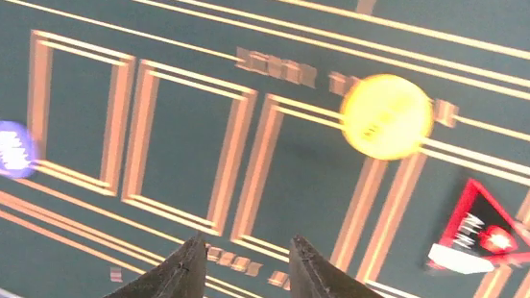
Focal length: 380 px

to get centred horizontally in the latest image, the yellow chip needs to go left.
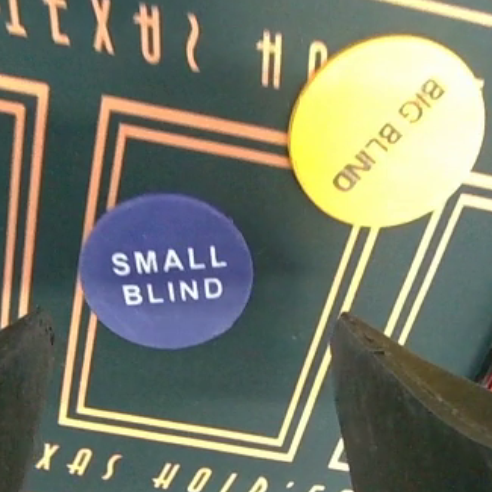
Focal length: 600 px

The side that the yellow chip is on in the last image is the right.
